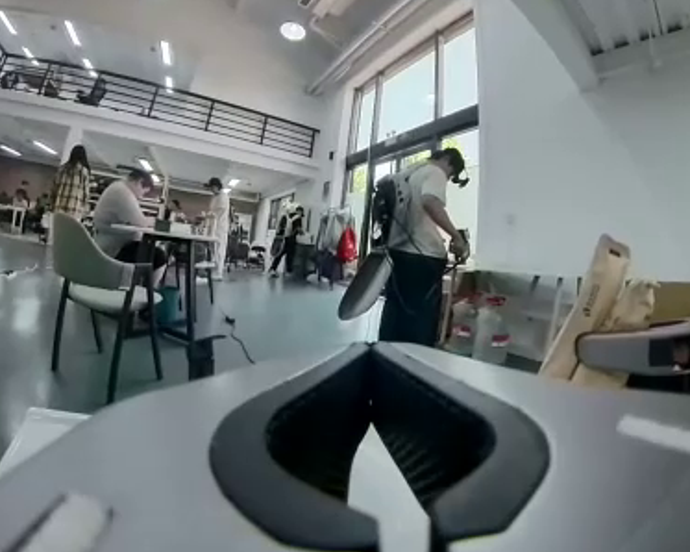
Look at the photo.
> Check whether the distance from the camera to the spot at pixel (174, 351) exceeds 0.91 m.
Yes
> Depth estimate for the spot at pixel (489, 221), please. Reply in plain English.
Somewhere near 2.65 m.
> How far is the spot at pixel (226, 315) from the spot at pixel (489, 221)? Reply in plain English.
2.83 m or so.
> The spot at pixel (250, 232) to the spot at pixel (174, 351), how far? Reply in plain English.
About 6.14 m, straight-line.
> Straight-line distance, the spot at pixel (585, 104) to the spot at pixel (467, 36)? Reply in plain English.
2.56 m
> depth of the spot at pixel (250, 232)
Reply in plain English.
About 7.50 m from the camera.
